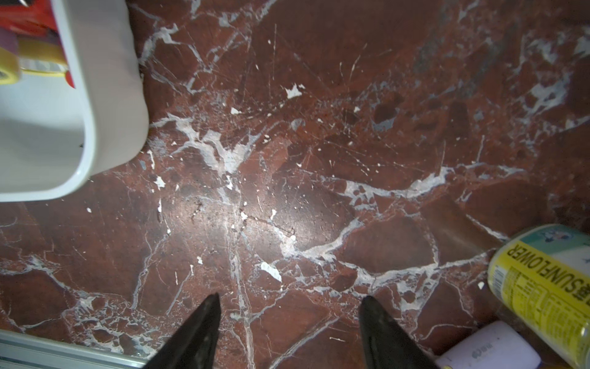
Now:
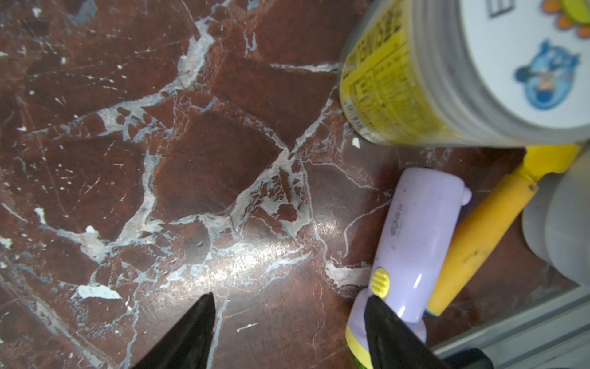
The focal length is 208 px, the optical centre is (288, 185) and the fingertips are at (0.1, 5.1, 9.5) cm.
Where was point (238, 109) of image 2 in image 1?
[427, 226]
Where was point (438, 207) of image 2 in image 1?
[517, 366]
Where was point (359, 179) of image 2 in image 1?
[466, 305]
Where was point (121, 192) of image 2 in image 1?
[325, 229]
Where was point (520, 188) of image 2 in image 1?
out of view
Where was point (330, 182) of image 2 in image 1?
[447, 296]
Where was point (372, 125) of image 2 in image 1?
[512, 299]
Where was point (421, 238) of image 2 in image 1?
out of view
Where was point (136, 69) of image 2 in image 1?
[386, 171]
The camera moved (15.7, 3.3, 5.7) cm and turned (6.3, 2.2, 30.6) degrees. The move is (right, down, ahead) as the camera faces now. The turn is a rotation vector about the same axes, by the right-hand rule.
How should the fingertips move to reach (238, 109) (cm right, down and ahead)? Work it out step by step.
Same point in image 1: (427, 226)
Lens distortion: small
Without the rotation = (427, 226) rotated by (-6.3, -2.2, -30.6) degrees = (424, 174)
Shift in x = 424 − 238 = 186 px
Pixels from centre = 424 − 288 = 136 px
Depth = (focal length × move right − pixels from centre × move ahead) / shift = (208 × 15.7 − 136 × 5.7) / 186 = (3265.6 − 775.2) / 186 = 2490.4 / 186 = 13.4 cm
Right of the camera ≈ -3.2 cm
Down from the camera ≈ -4.5 cm
From the fingertips = (right, down, depth) − fingertips = (-3.2, -4.5, 13.4) − (0.1, 5.1, 9.5) = (-3.3, -9.6, 3.9) cm
Is that point where the fingertips would close? no
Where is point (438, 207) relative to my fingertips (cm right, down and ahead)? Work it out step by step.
Same point in image 1: (517, 366)
Lens distortion: small
Without the rotation = (517, 366) rotated by (-6.3, -2.2, -30.6) degrees = (581, 249)
Shift in x = 581 − 438 = 143 px
Pixels from centre = 581 − 288 = 293 px
Depth = (focal length × move right − pixels from centre × move ahead) / shift = (208 × 15.7 − 293 × 5.7) / 143 = (3265.6 − 1670.1) / 143 = 1595.5 / 143 = 11.2 cm
Right of the camera = (x − centre x) × depth / focal length = (438 − 288) × 11.2 / 208 = 8.1 cm
Down from the camera = (y − centre y) × depth / focal length = (207 − 185) × 11.2 / 208 = 1.2 cm
From the fingertips = (right, down, depth) − fingertips = (8.1, 1.2, 11.2) − (0.1, 5.1, 9.5) = (8.0, -3.9, 1.7) cm
Is that point where the fingertips would close? no
